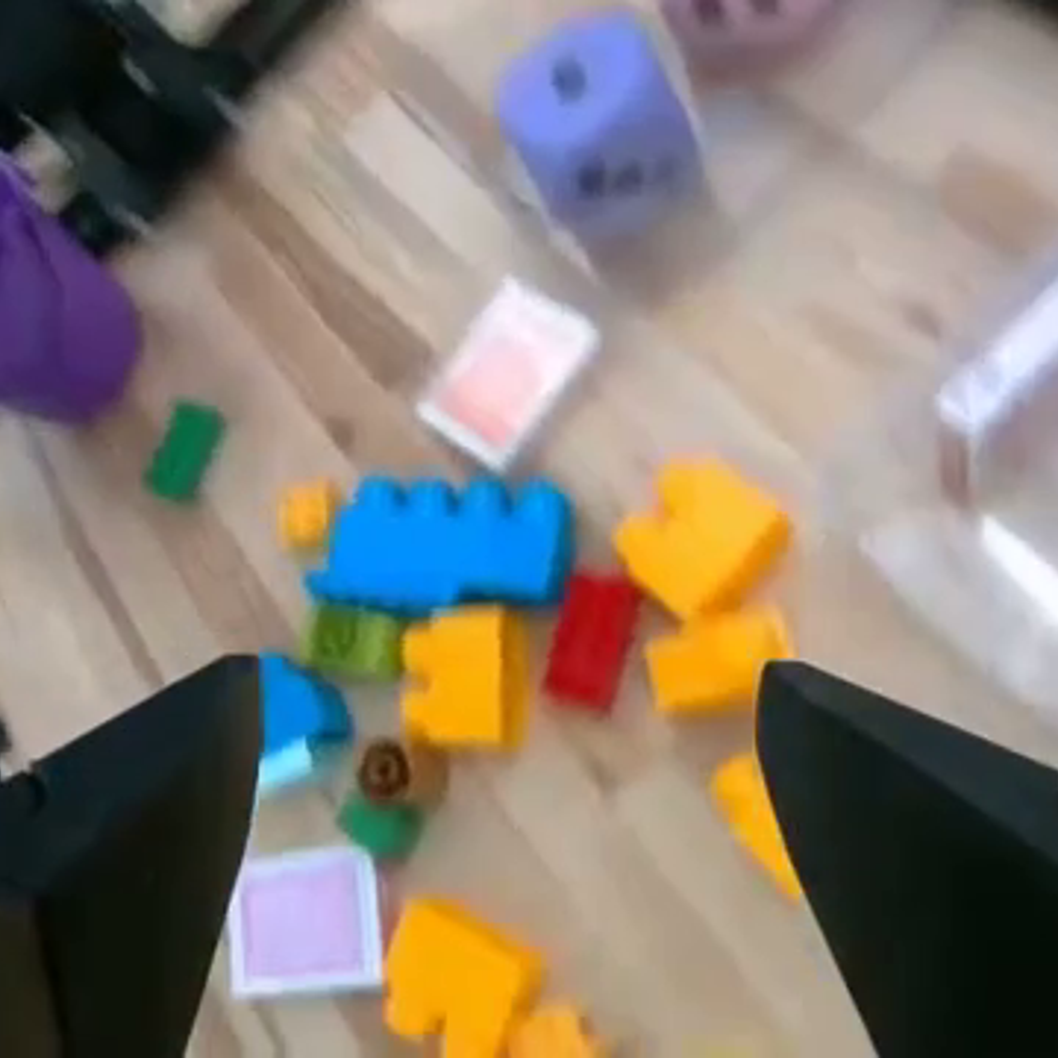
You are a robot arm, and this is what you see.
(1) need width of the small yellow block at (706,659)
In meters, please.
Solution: 0.040m
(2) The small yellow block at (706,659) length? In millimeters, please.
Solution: 66mm
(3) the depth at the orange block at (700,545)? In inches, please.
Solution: 16.9in
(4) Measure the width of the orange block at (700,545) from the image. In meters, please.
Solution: 0.054m
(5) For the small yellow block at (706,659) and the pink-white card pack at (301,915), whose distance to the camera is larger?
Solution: the pink-white card pack
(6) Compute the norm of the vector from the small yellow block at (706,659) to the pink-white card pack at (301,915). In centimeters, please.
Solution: 24.1cm
